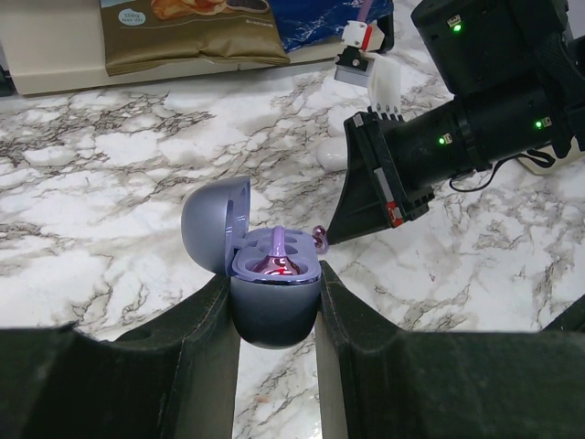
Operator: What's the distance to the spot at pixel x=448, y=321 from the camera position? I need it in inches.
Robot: Roughly 14.6 inches.
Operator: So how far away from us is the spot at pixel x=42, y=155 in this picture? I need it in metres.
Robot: 0.325 metres from the camera.
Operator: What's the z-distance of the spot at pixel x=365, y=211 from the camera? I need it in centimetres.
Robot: It's 32.4 centimetres away.
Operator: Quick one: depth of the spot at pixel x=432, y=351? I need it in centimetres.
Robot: Close to 3.3 centimetres.
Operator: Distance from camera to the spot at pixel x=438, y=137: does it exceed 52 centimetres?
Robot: no
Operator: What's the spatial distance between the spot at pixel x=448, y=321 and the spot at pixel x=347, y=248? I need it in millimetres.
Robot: Just about 129 millimetres.
